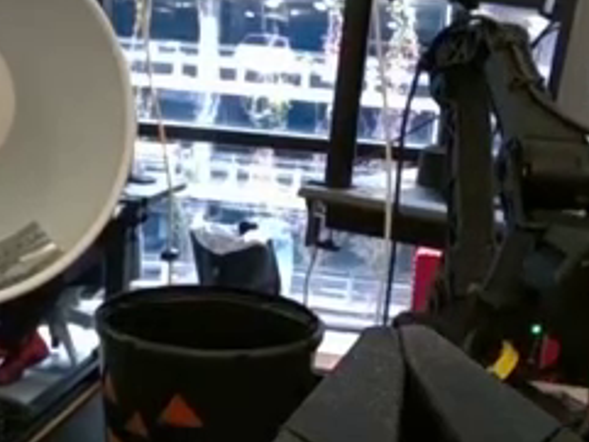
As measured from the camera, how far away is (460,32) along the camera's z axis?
2.579 ft

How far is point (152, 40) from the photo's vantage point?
132.95 inches

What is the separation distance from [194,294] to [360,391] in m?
0.62

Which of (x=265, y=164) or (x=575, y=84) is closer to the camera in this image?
(x=575, y=84)

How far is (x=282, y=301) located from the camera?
689 millimetres

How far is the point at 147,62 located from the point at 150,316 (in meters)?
2.88

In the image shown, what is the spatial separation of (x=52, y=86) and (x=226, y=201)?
10.443 feet

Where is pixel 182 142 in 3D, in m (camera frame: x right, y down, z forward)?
(-0.488, -0.338, 3.447)

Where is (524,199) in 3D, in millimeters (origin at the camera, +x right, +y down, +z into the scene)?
(174, -17, 601)

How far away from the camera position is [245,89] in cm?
336.3

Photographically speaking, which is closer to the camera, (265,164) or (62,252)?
(62,252)

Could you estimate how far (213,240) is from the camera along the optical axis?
3456 mm

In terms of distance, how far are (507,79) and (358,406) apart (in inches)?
26.00

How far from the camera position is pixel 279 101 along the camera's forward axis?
335.0 cm

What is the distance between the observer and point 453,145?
0.80 m

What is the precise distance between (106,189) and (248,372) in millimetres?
288

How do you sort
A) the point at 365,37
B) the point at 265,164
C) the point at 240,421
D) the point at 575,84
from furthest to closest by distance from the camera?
the point at 265,164 > the point at 365,37 > the point at 575,84 > the point at 240,421

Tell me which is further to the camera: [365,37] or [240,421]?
[365,37]

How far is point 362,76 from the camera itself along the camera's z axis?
4.157 feet

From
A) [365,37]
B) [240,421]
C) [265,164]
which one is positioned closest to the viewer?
[240,421]

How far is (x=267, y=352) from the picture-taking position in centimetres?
55.0

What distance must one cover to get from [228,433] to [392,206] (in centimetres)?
66.5

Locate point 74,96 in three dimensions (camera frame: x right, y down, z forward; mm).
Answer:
(-80, -45, 289)
